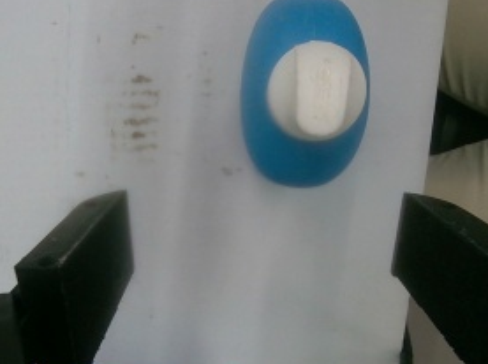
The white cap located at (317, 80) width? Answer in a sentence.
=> The true width of the white cap located at (317, 80) is 3.2 centimetres.
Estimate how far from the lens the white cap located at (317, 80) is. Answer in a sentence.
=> In this image, the depth of the white cap located at (317, 80) is roughly 12.0 centimetres.
